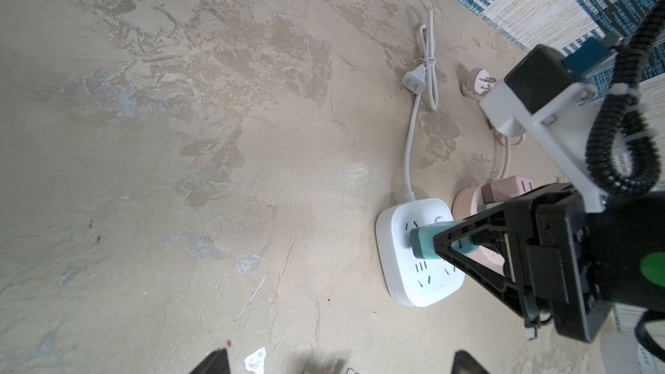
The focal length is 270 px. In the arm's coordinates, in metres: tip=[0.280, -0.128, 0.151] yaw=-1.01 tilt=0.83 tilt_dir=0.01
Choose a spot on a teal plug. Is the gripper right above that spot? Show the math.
Teal plug: pixel (423, 246)
Where the gripper would land: (250, 286)
Offset right in the picture ≈ 0.144 m
Offset up in the picture ≈ 0.029 m
Picture right, in the arm's axes = (cos(yaw), sin(yaw)) = (cos(-1.01), sin(-1.01)) = (0.532, -0.847)
Picture up, in the arm's axes = (-sin(yaw), cos(yaw)) = (0.847, 0.532)
Move = offset right * picture right + offset up * picture up = 0.144 * (0.532, -0.847) + 0.029 * (0.847, 0.532) = (0.101, -0.107) m
New position = tip + move = (0.280, -0.128) + (0.101, -0.107) = (0.381, -0.235) m
Distance to move = sqrt(0.101^2 + (-0.107)^2) = 0.147 m
Lined up (within 0.02 m)? 0.147 >= 0.02, so no
